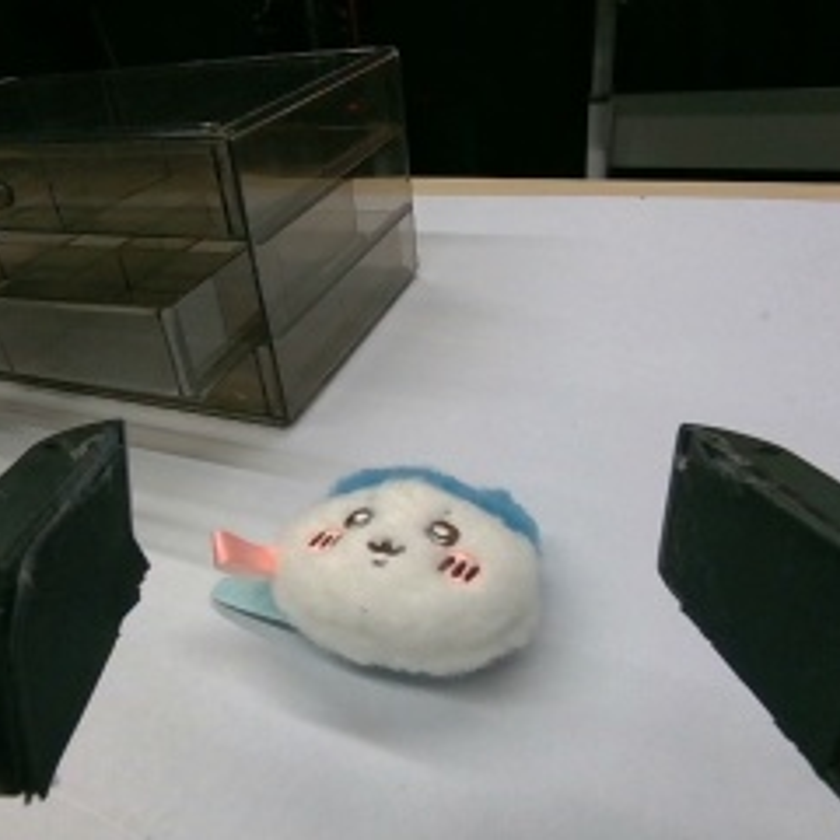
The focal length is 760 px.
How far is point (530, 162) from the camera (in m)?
1.68
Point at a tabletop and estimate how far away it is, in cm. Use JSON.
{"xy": [820, 351], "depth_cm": 26.6}
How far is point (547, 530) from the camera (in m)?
0.21
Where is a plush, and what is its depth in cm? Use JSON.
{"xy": [404, 572], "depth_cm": 16.6}
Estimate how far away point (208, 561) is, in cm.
22.3
